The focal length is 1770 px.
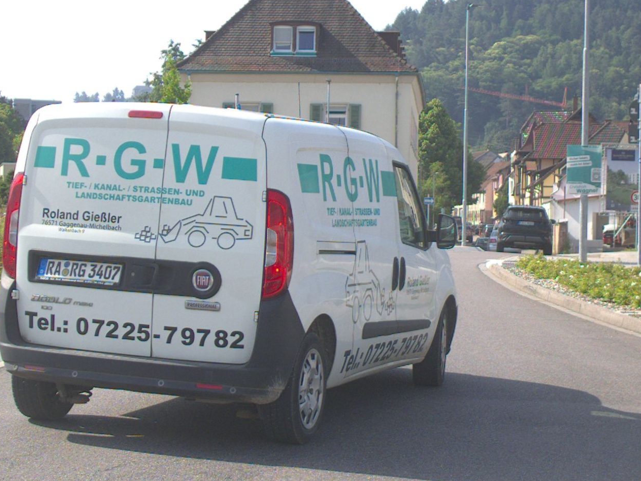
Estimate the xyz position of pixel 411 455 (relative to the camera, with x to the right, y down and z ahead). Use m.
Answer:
(0.51, 1.18, 9.84)

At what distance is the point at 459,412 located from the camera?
11.5 metres

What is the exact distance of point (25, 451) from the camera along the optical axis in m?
9.35

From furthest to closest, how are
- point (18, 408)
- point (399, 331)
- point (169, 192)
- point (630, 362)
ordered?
point (630, 362) > point (399, 331) > point (18, 408) > point (169, 192)

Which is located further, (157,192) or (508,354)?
(508,354)

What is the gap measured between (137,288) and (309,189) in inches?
41.7

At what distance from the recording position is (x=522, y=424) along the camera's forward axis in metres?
11.1

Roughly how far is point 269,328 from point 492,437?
2.13 m

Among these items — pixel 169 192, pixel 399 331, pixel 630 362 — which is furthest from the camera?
pixel 630 362

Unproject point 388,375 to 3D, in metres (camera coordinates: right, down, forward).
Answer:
(0.43, 0.85, 11.18)

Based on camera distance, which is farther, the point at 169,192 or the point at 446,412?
the point at 446,412

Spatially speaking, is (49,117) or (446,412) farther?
(446,412)

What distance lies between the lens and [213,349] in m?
9.02

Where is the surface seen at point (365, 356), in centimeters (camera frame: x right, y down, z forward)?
(27, 68, 1045)

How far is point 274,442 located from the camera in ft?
30.6

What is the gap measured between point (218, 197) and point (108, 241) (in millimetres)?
647

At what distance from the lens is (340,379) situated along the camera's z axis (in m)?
10.1

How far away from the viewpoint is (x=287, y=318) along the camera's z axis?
9.09 meters

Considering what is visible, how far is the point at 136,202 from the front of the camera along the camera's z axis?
9.17 metres

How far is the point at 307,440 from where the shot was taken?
935 centimetres

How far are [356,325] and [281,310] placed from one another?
1.21 metres

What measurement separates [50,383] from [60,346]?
0.20 m

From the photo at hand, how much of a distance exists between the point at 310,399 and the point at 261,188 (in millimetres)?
1309
